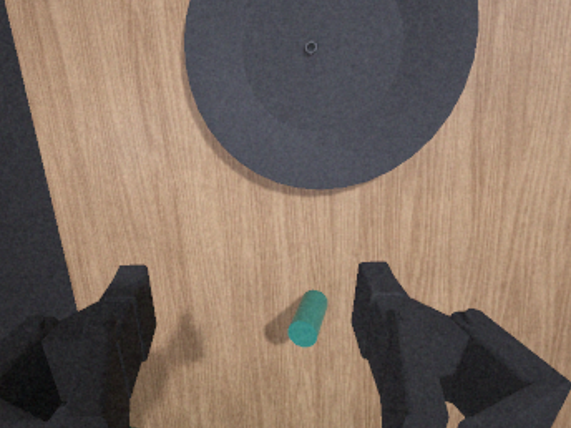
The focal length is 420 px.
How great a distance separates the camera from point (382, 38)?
1.157ft

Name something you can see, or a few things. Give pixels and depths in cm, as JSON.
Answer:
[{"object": "plate", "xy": [364, 20], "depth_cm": 35.1}, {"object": "cylinder", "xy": [307, 319], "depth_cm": 39.4}]

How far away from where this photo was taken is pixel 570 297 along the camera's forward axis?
385 mm

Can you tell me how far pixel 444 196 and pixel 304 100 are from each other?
0.151 m

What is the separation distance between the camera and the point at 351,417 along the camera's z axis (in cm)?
48.5

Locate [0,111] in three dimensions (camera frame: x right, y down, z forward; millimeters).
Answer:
(-1156, -410, 1588)

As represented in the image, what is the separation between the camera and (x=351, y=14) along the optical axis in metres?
0.352

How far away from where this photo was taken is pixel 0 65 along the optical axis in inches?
59.84

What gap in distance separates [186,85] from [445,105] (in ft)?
0.782

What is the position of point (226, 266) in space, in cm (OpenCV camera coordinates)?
(-6.8, 6.0, 46.5)

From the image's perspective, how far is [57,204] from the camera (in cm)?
50.1

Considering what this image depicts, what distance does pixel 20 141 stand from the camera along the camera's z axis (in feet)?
5.279

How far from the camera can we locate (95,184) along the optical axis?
476 mm
